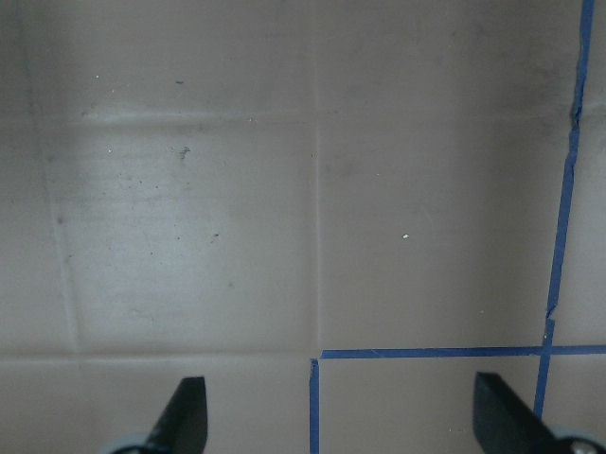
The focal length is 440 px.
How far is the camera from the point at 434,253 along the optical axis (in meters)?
0.427

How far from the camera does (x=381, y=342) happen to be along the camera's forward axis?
0.450 m

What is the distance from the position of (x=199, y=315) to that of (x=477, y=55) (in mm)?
359

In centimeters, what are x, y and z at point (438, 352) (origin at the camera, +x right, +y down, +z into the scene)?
(13.5, 13.3, 45.2)

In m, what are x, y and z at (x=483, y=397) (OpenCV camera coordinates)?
(0.055, 0.055, 0.137)

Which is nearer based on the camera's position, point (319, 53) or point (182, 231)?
point (319, 53)

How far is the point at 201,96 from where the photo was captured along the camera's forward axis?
39.2cm

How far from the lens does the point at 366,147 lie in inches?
15.84

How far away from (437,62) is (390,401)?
0.343 m

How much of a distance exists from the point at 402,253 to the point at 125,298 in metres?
0.280

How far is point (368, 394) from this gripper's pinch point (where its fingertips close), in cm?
33.3

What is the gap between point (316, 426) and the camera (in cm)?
47.5

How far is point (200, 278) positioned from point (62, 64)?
0.754ft

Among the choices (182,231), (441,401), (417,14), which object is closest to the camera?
(417,14)

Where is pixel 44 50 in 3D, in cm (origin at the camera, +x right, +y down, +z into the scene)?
(-23.3, -15.3, 38.3)

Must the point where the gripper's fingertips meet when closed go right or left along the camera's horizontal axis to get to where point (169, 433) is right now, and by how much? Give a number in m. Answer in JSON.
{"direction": "left", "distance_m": 0.046}

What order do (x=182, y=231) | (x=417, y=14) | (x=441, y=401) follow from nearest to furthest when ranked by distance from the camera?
(x=417, y=14), (x=182, y=231), (x=441, y=401)

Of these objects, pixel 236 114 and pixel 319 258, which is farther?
pixel 319 258

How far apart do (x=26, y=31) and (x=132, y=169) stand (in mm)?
146

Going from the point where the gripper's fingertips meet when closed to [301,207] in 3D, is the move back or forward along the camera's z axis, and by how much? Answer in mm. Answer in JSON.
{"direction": "forward", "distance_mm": 257}

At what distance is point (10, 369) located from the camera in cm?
45.9

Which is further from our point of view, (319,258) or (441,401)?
(441,401)

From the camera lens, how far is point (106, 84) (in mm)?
390

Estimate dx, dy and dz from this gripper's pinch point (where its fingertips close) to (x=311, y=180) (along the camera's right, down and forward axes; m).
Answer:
(-0.008, -0.101, 0.250)

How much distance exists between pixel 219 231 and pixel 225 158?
0.071 meters

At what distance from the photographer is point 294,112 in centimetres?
39.5

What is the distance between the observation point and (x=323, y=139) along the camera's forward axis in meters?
0.401
